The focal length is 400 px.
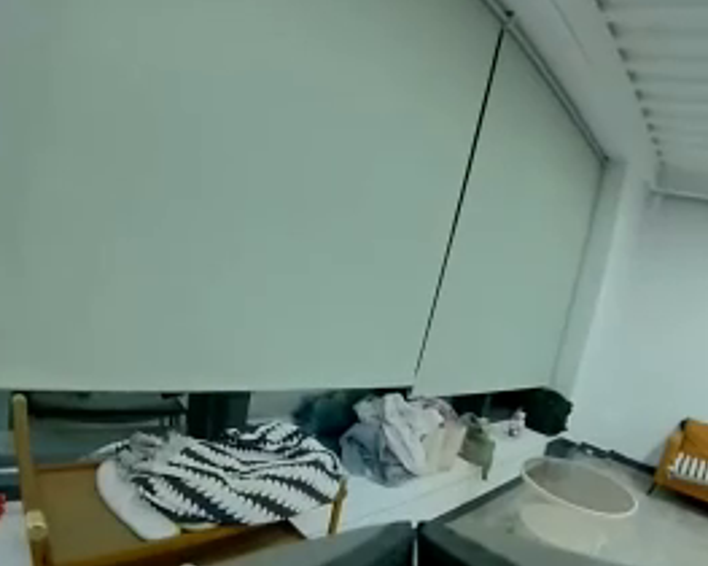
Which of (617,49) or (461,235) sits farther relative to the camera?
(617,49)

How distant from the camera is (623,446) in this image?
3257 millimetres

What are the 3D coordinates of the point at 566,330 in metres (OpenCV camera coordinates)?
(1.710, 0.359, 3.010)

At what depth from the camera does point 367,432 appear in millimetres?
1685

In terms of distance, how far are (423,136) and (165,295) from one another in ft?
3.645

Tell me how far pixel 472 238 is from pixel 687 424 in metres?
2.952

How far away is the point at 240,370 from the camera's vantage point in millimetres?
1237

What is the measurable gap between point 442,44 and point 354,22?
0.467m

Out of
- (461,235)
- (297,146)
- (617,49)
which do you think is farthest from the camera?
(617,49)

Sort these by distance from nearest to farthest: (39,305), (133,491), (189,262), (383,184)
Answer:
(133,491)
(39,305)
(189,262)
(383,184)

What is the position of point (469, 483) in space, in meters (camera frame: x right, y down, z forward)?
(0.600, 1.065, 1.949)

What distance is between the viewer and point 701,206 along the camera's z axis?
319.3 centimetres

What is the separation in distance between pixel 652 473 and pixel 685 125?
3141mm

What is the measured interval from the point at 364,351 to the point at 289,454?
69.6 cm

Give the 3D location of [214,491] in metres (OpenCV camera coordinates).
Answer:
(-0.271, 0.383, 0.699)

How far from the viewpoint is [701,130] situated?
2.490 meters

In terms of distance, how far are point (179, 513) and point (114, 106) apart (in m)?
0.906

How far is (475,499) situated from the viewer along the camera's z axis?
6.765 ft

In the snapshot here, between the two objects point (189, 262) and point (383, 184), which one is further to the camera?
point (383, 184)

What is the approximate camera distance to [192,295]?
43.58 inches

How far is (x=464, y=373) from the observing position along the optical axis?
6.887 feet

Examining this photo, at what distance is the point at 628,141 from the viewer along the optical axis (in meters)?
2.689

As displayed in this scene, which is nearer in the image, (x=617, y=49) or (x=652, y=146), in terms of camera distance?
(x=617, y=49)
